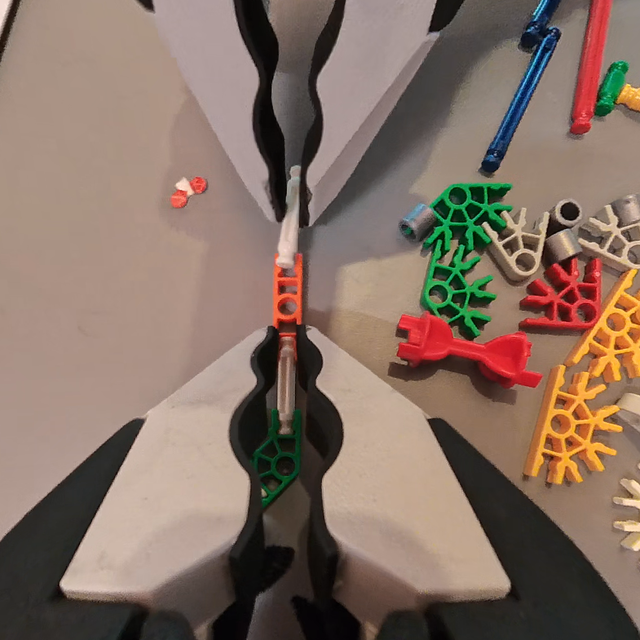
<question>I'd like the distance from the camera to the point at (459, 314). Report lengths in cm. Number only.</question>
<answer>15.7</answer>
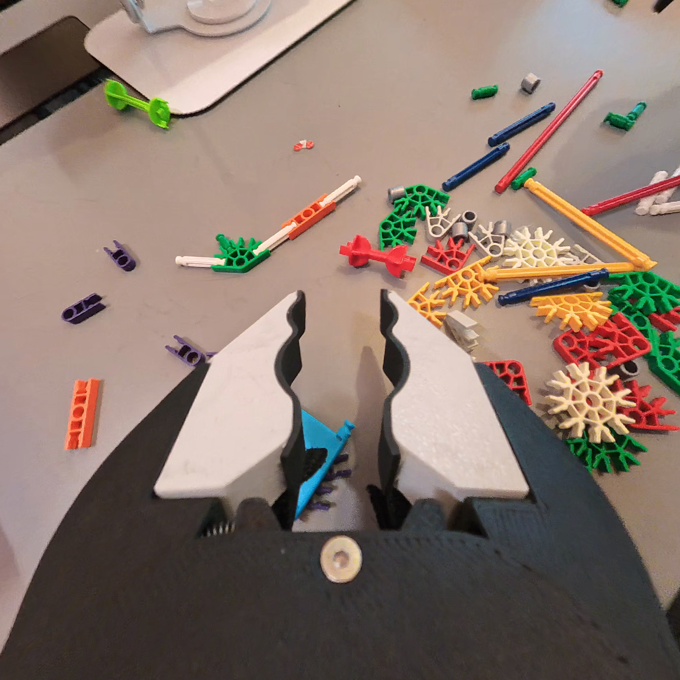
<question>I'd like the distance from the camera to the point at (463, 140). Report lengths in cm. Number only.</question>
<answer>22.8</answer>
